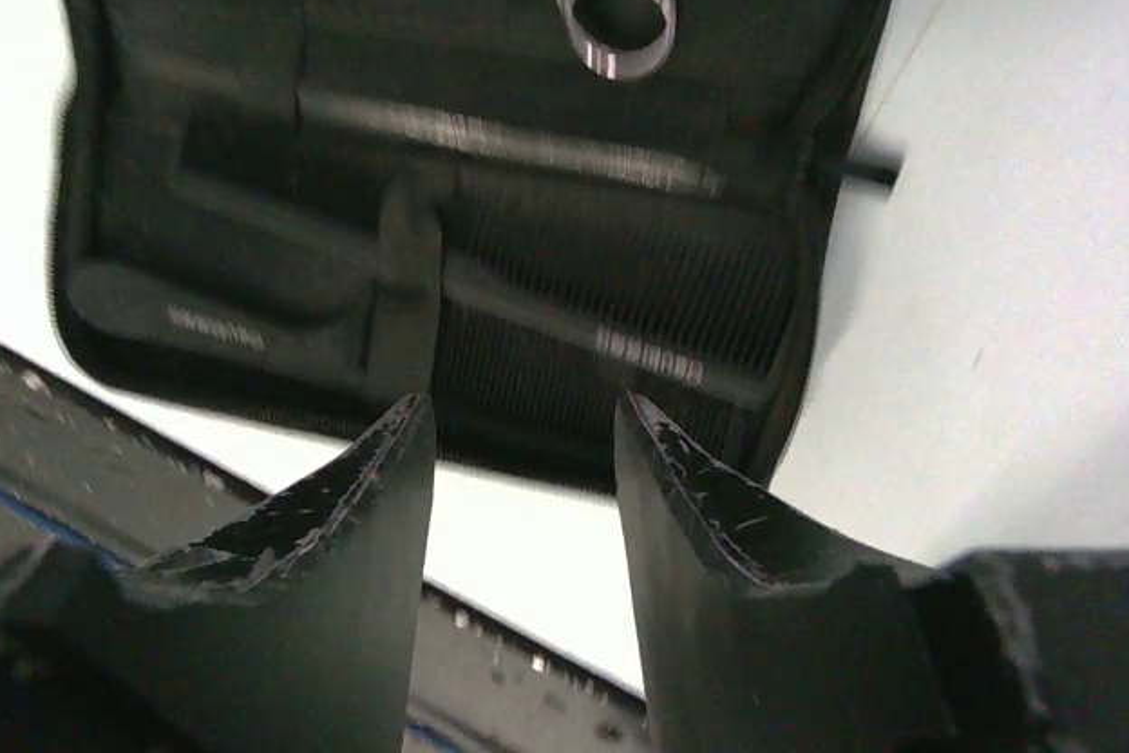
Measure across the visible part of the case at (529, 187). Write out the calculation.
Actual span: about 22.8 cm
Edge pixels: (58, 187), (836, 187)
Apparent span = 836 - 58 = 778 px
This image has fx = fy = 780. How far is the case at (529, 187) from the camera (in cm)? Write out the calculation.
Distance from the camera = focal length * actual span / apparent span = 780 * 22.8 / 778 = 22.9 cm
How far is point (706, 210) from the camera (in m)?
0.206
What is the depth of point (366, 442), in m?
0.114
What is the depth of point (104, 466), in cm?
29.0
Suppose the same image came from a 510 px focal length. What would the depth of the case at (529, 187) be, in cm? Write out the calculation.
Distance from the camera = focal length * actual span / apparent span = 510 * 22.8 / 778 = 14.9 cm
